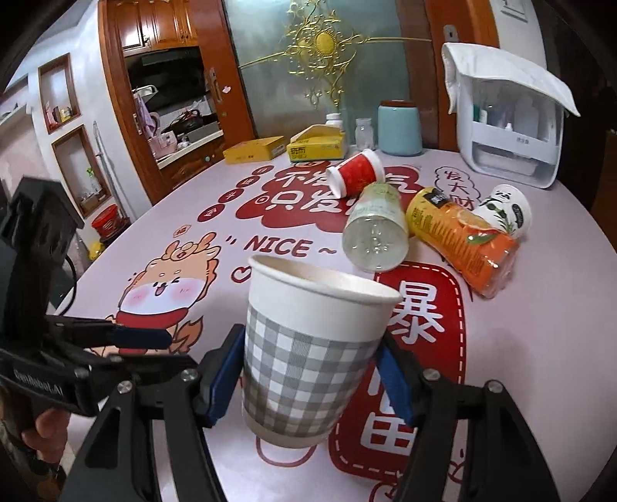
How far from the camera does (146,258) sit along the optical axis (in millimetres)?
351

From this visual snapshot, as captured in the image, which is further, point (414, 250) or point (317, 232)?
point (317, 232)

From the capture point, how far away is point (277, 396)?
3.34 inches

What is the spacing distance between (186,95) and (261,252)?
7.499ft

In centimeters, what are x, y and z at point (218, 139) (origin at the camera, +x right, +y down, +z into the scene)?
(-71.3, -98.9, 156.6)

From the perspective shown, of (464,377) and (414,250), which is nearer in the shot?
(464,377)

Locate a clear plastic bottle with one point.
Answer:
[376,232]

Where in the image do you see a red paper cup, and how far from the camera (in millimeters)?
(355, 174), 331 millimeters

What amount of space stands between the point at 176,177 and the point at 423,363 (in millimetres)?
1605

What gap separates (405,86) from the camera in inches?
18.68

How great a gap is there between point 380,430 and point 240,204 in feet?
1.356

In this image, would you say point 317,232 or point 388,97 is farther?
point 388,97

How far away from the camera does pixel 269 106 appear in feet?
2.116

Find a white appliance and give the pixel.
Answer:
[509,128]

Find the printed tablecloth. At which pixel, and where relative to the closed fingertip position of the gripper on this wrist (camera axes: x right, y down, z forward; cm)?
[270,216], offset (-6.3, -11.4, 23.6)

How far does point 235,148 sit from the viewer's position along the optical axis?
2.098ft

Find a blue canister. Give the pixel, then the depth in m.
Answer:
(399, 128), 0.445 m

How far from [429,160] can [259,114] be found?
56.5 centimetres

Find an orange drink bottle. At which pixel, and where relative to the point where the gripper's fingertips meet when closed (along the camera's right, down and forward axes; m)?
(463, 239), offset (0.139, -0.060, 0.053)

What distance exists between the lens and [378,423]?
0.134 metres

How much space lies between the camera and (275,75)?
0.562 meters

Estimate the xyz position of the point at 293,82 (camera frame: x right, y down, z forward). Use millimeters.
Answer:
(-51, -570, 568)

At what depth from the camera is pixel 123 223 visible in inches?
42.57
